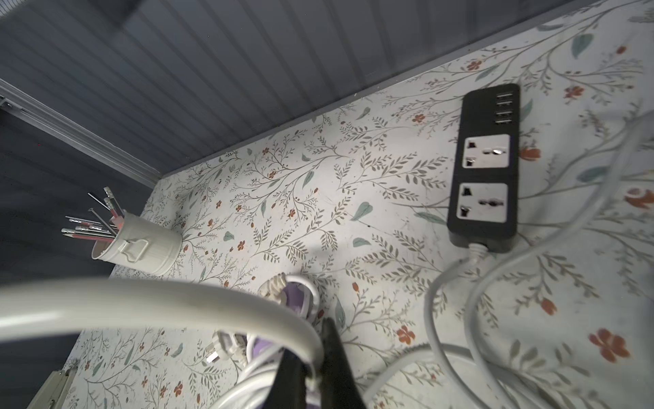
Between the surface at <486, 383> and the surface at <320, 64>, the one that lies farther from the camera is the surface at <320, 64>.
The surface at <153, 393> is at a depth of 34.3 centimetres.
From the lens, the surface at <572, 330> is about 16.0 centimetres away.
The photo places the surface at <356, 228> at a depth of 28.6 centimetres.
The nearer to the camera, of the surface at <575, 191> and the surface at <221, 95>, is the surface at <575, 191>.
Measured in 3D, the distance from the surface at <486, 383> to the surface at <575, 191> is 16.4 centimetres.
The segment joining the surface at <320, 64> and the surface at <356, 228> has a length of 28.4 centimetres.
